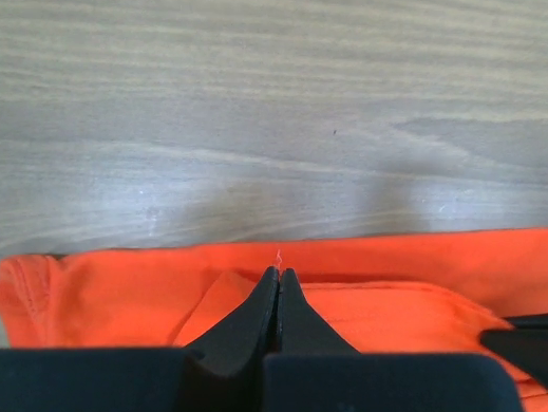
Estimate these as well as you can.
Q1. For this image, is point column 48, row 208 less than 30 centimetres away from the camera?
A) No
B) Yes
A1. B

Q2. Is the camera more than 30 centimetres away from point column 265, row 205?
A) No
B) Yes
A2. A

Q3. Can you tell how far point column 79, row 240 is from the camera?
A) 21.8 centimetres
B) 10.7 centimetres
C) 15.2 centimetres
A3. A

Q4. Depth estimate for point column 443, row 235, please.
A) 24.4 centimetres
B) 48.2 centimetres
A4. A

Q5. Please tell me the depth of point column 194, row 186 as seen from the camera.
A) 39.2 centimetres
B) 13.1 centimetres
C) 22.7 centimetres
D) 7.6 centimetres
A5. C

